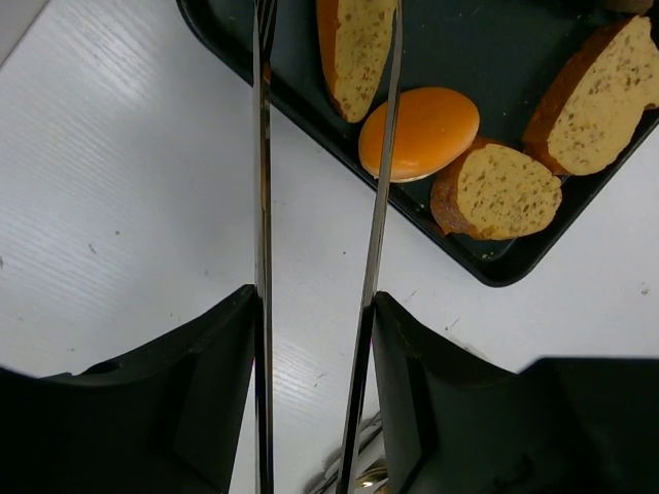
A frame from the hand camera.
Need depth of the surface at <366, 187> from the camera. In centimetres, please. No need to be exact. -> 29 cm
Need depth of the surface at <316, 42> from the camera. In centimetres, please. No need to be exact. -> 24 cm
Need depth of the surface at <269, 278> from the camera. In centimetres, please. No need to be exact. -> 29 cm
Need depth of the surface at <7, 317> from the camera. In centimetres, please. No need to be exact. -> 25 cm
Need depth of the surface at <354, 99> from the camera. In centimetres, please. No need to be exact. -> 24 cm
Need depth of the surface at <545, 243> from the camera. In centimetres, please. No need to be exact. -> 35 cm
